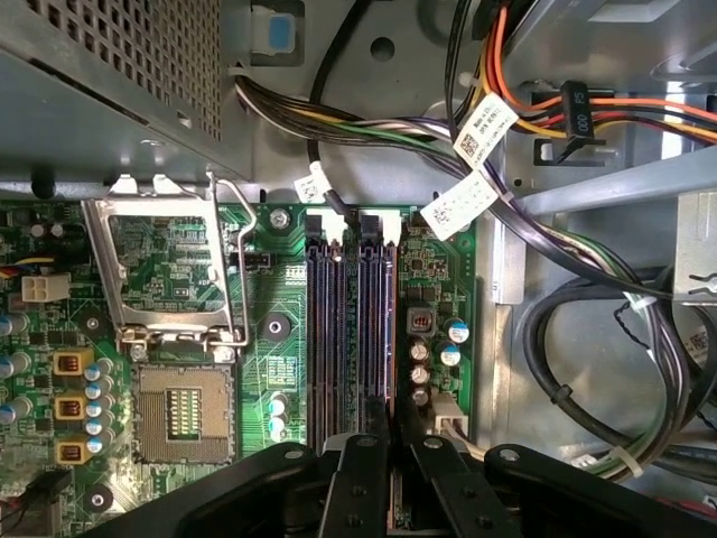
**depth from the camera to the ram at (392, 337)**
0.166 m

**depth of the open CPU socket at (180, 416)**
0.183 m

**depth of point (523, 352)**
0.192 m

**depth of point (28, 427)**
0.183 m

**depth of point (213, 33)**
0.137 m

